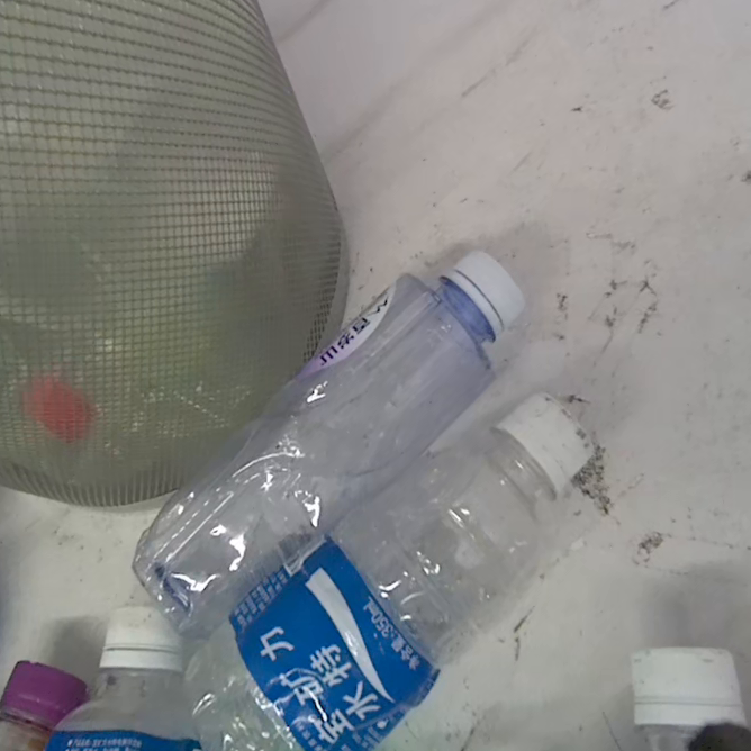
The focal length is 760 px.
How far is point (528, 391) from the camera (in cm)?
32.1
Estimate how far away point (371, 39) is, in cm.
43.3
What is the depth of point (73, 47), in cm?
18.1
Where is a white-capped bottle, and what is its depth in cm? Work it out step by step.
Pixel: (392, 381)
Edge pixels: (160, 604), (506, 273)
Apparent span = sqrt((506 - 160)**2 + (604 - 273)**2) = 479 px
Physical span ~ 18.0 cm
Distance = focal length * physical span / apparent span = 760 * 18.0 / 479 = 28.6 cm
